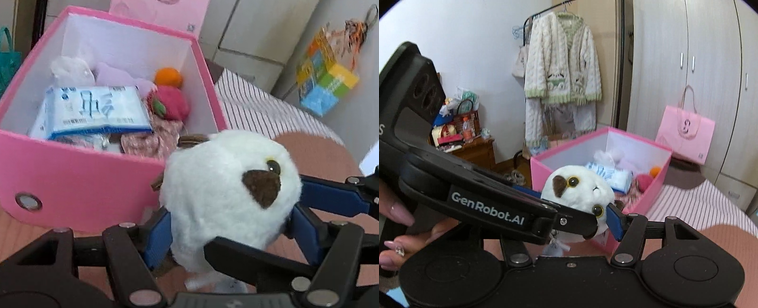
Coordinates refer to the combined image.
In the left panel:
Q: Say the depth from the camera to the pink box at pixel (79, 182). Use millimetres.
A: Approximately 220 millimetres.
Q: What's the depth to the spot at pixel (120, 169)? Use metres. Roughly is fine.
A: About 0.22 metres.
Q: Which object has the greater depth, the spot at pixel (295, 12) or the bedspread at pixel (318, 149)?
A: The spot at pixel (295, 12).
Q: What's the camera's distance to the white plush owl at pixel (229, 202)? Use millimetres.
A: It's 128 millimetres away.
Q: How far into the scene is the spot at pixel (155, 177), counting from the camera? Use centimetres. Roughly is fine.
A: Somewhere near 22 centimetres.
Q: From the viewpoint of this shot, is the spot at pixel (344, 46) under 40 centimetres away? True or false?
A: false
